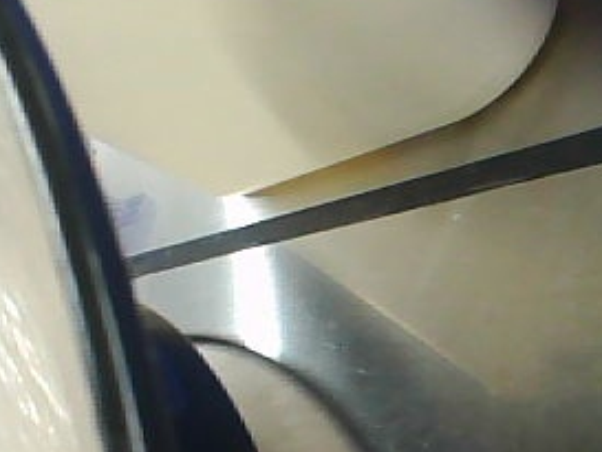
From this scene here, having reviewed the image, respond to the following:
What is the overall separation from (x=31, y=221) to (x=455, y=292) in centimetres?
28.7

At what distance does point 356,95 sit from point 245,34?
0.181 ft

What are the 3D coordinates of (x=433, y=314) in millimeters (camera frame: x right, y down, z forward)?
(50, 34, 421)

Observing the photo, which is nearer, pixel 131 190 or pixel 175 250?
pixel 175 250

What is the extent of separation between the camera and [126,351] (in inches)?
3.90

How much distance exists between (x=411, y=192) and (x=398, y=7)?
3.57 inches

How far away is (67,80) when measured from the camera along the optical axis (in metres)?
0.497

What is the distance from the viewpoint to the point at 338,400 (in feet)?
1.433

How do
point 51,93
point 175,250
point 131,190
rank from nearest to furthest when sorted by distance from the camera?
point 51,93, point 175,250, point 131,190

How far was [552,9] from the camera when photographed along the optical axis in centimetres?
42.7

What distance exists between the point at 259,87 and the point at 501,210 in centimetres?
11.4

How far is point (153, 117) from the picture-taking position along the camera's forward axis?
51.5 centimetres

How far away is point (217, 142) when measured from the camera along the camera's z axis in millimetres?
522

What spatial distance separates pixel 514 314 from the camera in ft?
1.283

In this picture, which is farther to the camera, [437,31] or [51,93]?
[437,31]

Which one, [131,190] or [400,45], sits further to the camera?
[131,190]

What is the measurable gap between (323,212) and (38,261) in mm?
357

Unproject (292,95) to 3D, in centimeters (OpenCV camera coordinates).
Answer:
(-0.4, -5.5, 46.5)

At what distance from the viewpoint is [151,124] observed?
521 millimetres

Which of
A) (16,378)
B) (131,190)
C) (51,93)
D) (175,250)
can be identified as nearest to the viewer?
(51,93)

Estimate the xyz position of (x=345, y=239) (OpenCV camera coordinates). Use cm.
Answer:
(1.9, 0.6, 48.6)

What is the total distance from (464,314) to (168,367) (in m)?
0.186

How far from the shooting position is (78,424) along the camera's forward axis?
0.099 metres
